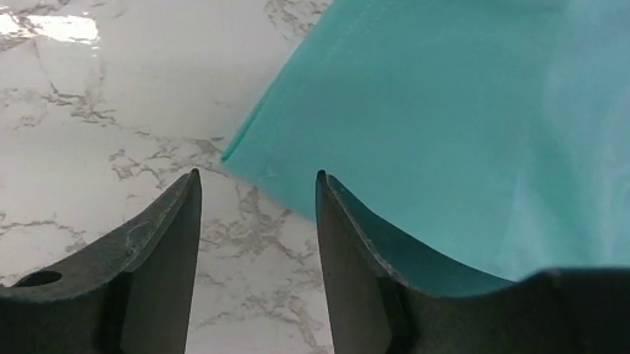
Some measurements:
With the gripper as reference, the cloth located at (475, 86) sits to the right.
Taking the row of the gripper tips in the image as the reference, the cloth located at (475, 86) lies above it.
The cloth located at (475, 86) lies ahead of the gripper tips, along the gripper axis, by 6.2 cm.
